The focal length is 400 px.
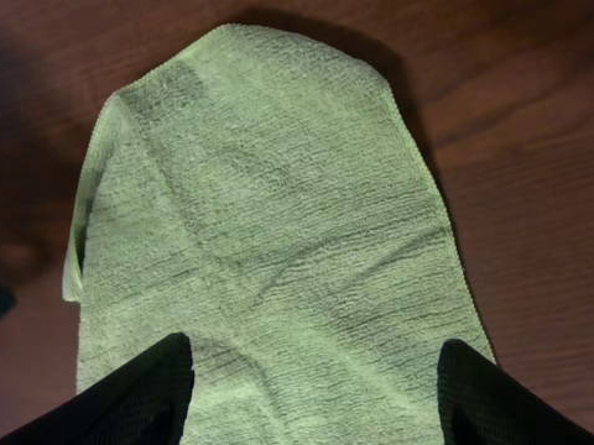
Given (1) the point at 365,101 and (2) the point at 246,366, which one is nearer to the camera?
(1) the point at 365,101

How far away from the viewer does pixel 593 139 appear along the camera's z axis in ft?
0.615

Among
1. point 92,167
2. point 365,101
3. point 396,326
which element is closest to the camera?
point 365,101

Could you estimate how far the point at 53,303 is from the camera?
0.309 m

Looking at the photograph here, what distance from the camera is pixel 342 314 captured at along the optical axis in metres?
0.233

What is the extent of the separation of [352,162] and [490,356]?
0.438 feet

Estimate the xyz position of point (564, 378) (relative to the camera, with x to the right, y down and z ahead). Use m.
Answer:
(0.147, 0.086, 0.213)

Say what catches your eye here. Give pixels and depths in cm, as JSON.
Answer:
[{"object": "flat cloth", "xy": [269, 223], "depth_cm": 24.4}]

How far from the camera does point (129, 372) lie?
7.3 centimetres

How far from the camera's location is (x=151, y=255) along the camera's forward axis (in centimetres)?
26.5

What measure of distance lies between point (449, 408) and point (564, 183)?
0.525ft

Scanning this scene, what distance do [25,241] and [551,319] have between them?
1.161 feet

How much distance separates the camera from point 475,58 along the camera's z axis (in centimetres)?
19.6

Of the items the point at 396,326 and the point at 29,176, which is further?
the point at 29,176

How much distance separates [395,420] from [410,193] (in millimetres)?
137

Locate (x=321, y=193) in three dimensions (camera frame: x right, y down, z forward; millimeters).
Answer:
(14, -17, 230)

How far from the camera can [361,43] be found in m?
0.210

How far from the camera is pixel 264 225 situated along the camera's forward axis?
24.5cm
